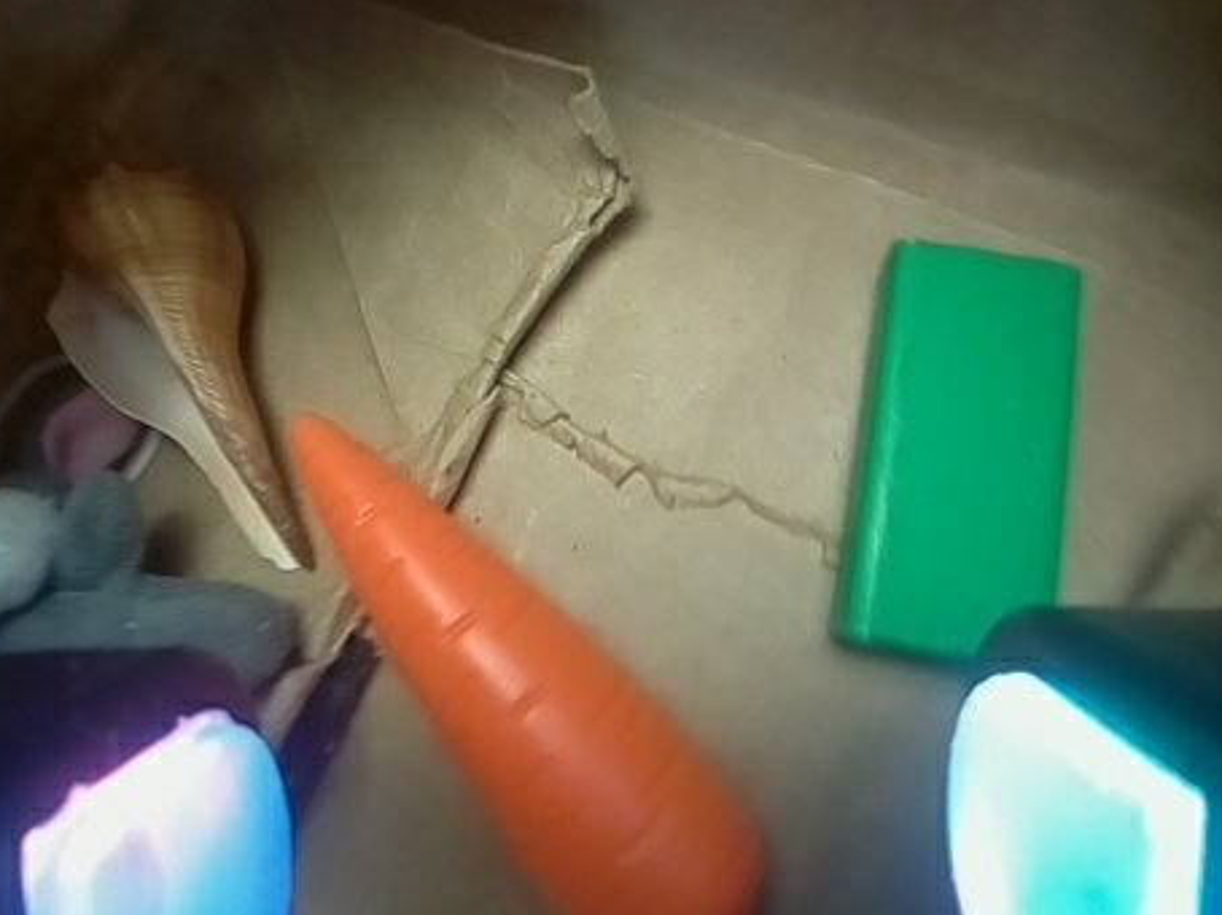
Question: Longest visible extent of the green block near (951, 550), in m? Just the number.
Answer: 0.061

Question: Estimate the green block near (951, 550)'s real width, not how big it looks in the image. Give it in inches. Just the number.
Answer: 1.2

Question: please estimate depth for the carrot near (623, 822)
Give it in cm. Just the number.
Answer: 11.9

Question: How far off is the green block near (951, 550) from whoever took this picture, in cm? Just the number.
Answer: 12.7

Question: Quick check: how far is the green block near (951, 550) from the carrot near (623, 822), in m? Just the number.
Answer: 0.060

